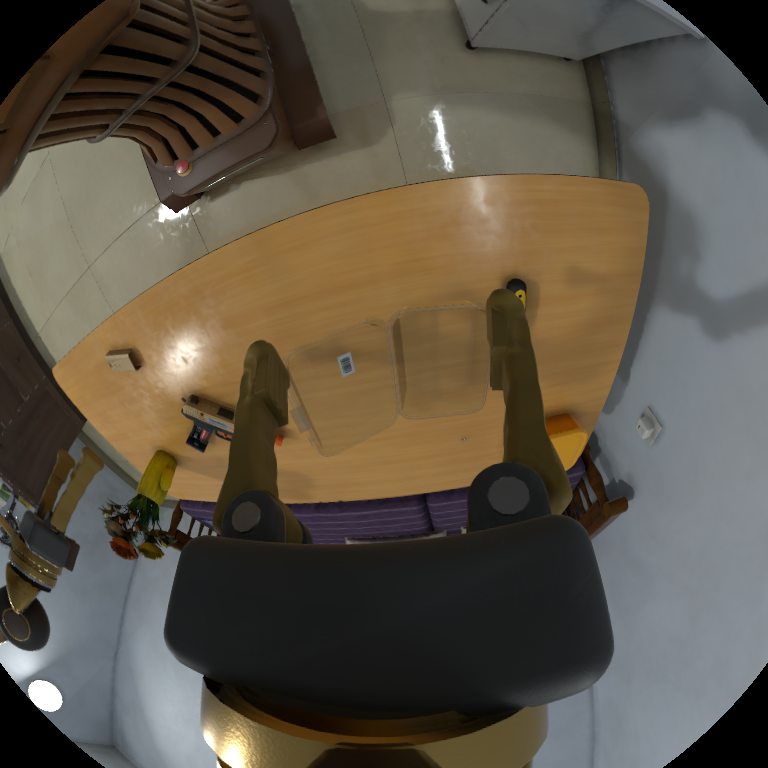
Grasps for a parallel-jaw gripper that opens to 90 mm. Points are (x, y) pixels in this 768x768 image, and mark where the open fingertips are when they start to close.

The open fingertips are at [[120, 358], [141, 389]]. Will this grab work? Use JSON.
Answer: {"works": false, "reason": "finger_hits_object"}

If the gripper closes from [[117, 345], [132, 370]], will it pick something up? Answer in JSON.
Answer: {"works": true}

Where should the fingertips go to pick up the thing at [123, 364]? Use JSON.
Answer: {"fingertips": [[111, 341], [132, 374]]}

